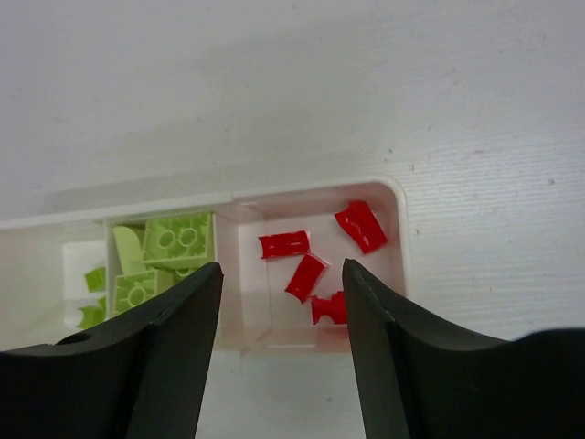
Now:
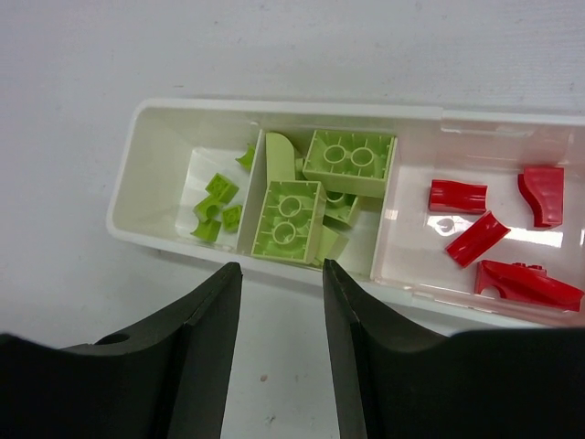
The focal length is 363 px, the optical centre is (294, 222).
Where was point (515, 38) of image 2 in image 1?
[303, 96]
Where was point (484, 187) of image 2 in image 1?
[302, 232]
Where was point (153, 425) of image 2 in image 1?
on the gripper
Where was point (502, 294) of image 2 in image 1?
[333, 319]
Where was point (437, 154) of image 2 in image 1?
[256, 214]
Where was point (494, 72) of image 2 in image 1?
[293, 128]
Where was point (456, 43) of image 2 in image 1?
[260, 107]
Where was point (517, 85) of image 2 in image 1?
[313, 136]
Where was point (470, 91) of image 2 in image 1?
[279, 148]
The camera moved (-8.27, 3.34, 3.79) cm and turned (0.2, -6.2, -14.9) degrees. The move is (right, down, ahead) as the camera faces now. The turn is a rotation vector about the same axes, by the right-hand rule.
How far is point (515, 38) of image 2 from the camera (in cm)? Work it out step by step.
Same point in image 1: (303, 96)
Lens distortion: small
Corrected for the turn = (303, 96) rotated by (-0.2, 6.2, 14.9) degrees = (375, 107)
Shift in x = 375 − 515 = -140 px
Pixels from centre = 375 − 294 = 81 px
Depth = (focal length × move right − pixels from centre × move ahead) / shift = (363 × (-8.27) − 81 × 3.79) / (-140) = (-3002.01 − 306.99) / (-140) = -3309 / (-140) = 23.6 cm
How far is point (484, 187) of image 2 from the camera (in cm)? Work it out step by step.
Same point in image 1: (302, 232)
Lens distortion: small
Corrected for the turn = (302, 232) rotated by (-0.2, 6.2, 14.9) degrees = (338, 240)
Shift in x = 338 − 484 = -146 px
Pixels from centre = 338 − 294 = 44 px
Depth = (focal length × move right − pixels from centre × move ahead) / shift = (363 × (-8.27) − 44 × 3.79) / (-146) = (-3002.01 − 166.76) / (-146) = -3168.77 / (-146) = 21.7 cm
